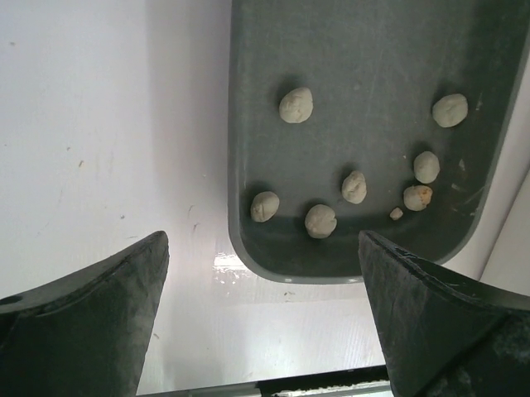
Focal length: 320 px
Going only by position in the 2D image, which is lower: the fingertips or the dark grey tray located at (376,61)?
the fingertips
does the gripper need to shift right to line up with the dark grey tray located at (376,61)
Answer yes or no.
yes
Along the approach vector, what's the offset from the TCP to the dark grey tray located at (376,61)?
~0.216 metres
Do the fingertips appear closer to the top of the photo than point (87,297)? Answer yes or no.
yes
